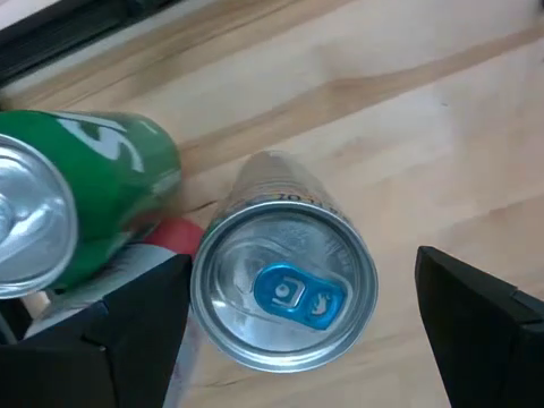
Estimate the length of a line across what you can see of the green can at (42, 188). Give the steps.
Actual size ≈ 6.0 cm
Endpoints: (36, 111), (50, 289)
Apparent size = √((50 − 36)² + (289 − 111)²) = 179 px
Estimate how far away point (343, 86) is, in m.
0.212
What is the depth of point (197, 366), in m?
0.262
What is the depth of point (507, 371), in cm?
7.1
